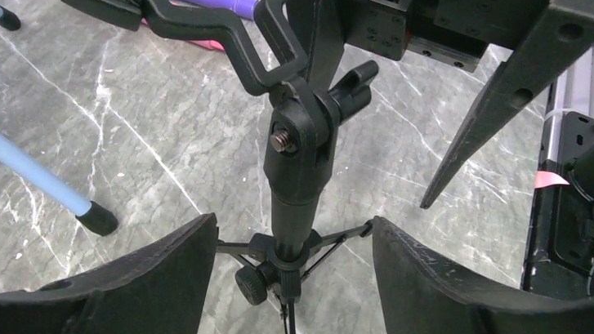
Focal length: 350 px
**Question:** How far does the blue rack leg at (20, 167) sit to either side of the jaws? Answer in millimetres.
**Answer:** left: 179 millimetres

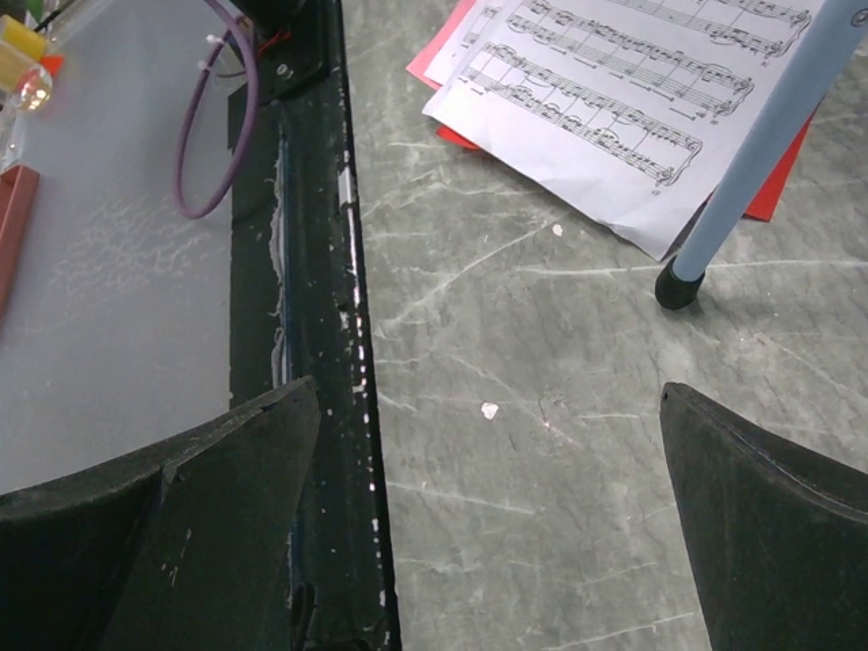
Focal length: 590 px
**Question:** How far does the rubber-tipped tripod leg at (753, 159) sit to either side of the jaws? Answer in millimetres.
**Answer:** right: 86 millimetres

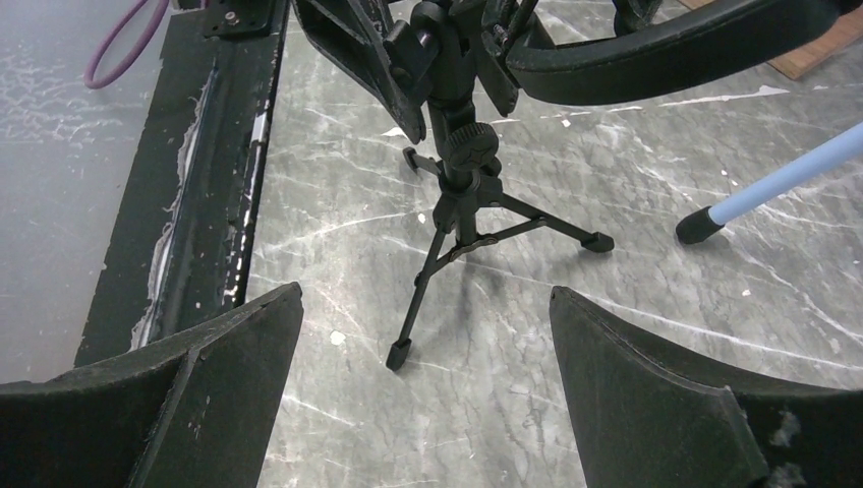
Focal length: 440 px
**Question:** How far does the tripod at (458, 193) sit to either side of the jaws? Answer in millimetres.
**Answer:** right: 15 millimetres

